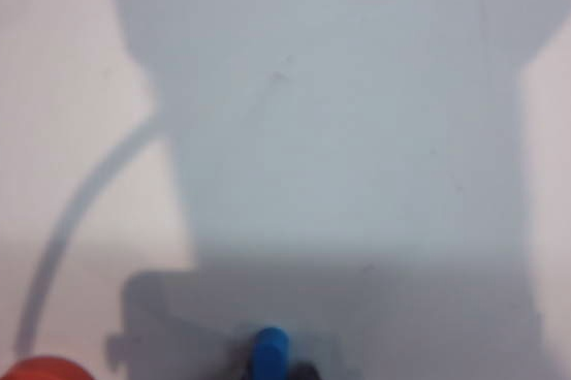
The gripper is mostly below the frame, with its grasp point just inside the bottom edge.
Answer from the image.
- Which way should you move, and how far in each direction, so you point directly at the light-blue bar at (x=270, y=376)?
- 0.0 in left and 0.2 in up
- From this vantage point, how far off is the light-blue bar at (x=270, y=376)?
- About 3.6 in
